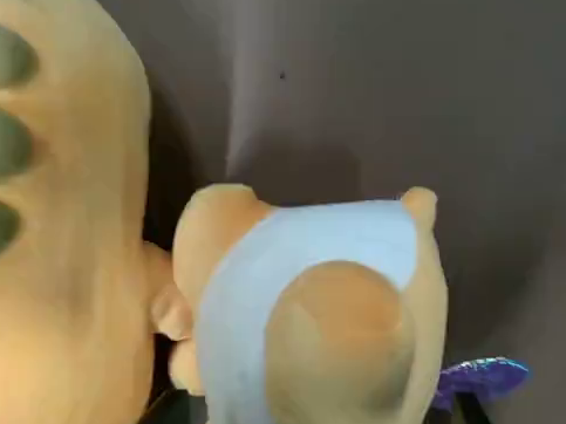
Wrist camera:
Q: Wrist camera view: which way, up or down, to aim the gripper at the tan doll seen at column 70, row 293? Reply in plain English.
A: Shift up, then it points at the tan doll seen at column 70, row 293.
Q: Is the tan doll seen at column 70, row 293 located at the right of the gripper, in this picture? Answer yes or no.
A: no
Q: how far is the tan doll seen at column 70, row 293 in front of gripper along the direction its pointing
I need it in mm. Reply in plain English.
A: That'd be 21 mm.
